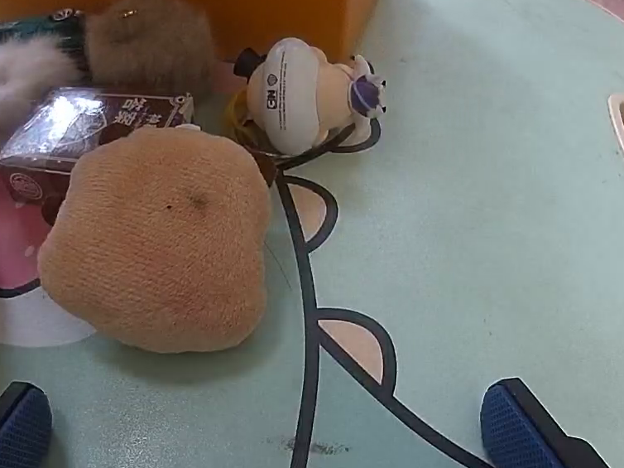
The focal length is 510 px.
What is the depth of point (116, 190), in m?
0.111
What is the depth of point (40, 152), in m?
0.144
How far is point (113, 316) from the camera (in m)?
0.109
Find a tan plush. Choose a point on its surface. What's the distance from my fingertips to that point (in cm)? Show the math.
Where the fingertips would meet: at (269, 381), depth ≈ 12.9 cm
Tan plush: at (152, 249), depth ≈ 10.7 cm
Forward = object depth − fingertip depth = 10.7 − 12.9 = -2.2 cm
Right of the fingertips ≈ -2.5 cm
Down from the fingertips ≈ -3.4 cm
Distance = √(forward² + right² + down²) = √((-2.2)² + (-2.5)² + (-3.4)²) = 4.8 cm
